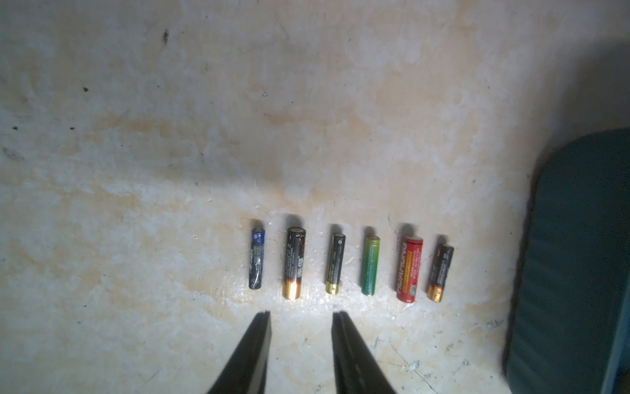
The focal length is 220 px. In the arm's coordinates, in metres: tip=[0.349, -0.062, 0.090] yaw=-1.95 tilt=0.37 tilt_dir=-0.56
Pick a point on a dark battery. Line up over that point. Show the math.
Dark battery: pixel (333, 276)
Spot straight below the gripper: (301, 262)
Gap right in the picture ≈ 0.024 m
Gap up in the picture ≈ -0.013 m
Picture right, in the arm's axes = (cos(yaw), sin(yaw)) = (cos(-1.95), sin(-1.95)) = (-0.370, -0.929)
Picture up, in the arm's axes = (-sin(yaw), cos(yaw)) = (0.929, -0.370)
Move = gap right × picture right + gap up × picture up = 0.024 × (-0.370, -0.929) + (-0.013) × (0.929, -0.370) = (-0.021, -0.017) m
Goal = tip + move = (0.349, -0.062) + (-0.021, -0.017) = (0.328, -0.079) m
Distance to move = √((-0.021)² + (-0.017)²) = 0.027 m
Lined up before the move (within 0.02 m)? 0.027 ≥ 0.02, so no
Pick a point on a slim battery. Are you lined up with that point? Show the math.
Slim battery: pixel (257, 252)
Spot straight below the gripper: (301, 262)
Gap right in the picture ≈ -0.032 m
Gap up in the picture ≈ 0.007 m
Picture right, in the arm's axes = (cos(yaw), sin(yaw)) = (cos(-1.95), sin(-1.95)) = (-0.370, -0.929)
Picture up, in the arm's axes = (-sin(yaw), cos(yaw)) = (0.929, -0.370)
Move = gap right × picture right + gap up × picture up = -0.032 × (-0.370, -0.929) + 0.007 × (0.929, -0.370) = (0.018, 0.027) m
Goal = tip + move = (0.349, -0.062) + (0.018, 0.027) = (0.367, -0.035) m
Distance to move = √(0.018² + 0.027²) = 0.032 m
Lined up (within 0.02 m)? 0.032 ≥ 0.02, so no
